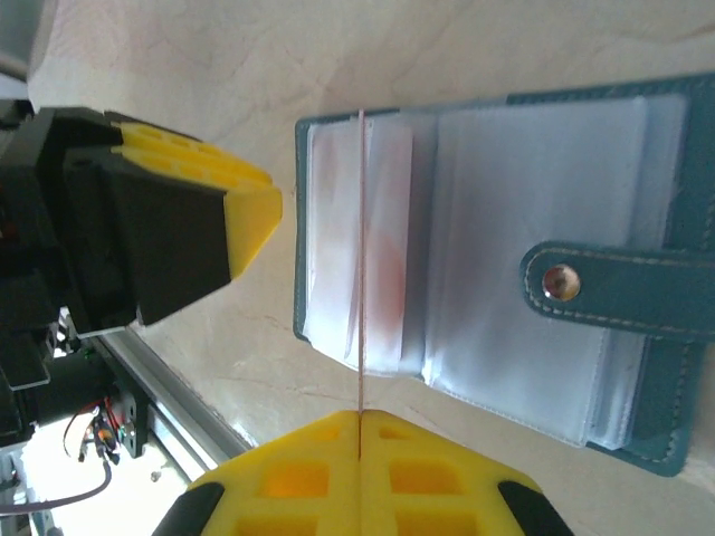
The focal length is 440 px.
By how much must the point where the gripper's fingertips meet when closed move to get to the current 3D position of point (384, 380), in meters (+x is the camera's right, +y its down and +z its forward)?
(0.013, 0.013, 0.098)

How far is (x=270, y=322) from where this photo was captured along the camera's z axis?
0.798ft

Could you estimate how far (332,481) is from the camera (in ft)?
0.215

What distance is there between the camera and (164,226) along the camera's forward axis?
14.2 cm

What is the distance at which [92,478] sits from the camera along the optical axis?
21.31 inches

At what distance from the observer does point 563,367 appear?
13.0 cm

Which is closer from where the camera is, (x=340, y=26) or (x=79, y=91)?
(x=340, y=26)

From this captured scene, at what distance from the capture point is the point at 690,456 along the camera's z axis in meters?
0.118

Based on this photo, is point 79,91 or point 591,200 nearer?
point 591,200

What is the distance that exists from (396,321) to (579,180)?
3.01 inches

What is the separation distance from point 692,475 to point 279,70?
0.220 m

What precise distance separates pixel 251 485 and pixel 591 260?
0.338ft

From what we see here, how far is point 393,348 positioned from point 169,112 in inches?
9.12

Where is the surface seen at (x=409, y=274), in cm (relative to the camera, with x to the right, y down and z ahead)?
(2.1, 0.2, 15.9)

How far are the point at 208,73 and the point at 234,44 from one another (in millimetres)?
29

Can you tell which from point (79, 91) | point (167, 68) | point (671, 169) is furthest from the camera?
point (79, 91)

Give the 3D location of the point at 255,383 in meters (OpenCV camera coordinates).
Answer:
(-0.058, 0.068, 0.262)

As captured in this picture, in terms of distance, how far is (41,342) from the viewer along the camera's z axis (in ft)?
0.438

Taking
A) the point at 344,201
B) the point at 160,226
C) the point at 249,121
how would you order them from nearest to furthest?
the point at 160,226 → the point at 344,201 → the point at 249,121

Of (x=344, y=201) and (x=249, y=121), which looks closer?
(x=344, y=201)

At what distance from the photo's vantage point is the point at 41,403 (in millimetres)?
386

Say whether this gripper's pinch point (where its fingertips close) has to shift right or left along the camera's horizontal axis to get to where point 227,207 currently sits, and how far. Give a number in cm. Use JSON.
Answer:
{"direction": "left", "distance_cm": 4.4}

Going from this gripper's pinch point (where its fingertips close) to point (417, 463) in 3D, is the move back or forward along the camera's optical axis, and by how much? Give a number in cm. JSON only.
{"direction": "back", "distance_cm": 2.3}

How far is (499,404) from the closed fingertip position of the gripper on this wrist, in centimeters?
6.7

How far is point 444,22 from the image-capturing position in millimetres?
151

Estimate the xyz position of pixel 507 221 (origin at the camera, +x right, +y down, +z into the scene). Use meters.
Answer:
(0.051, -0.016, 0.143)

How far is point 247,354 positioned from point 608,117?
217 millimetres
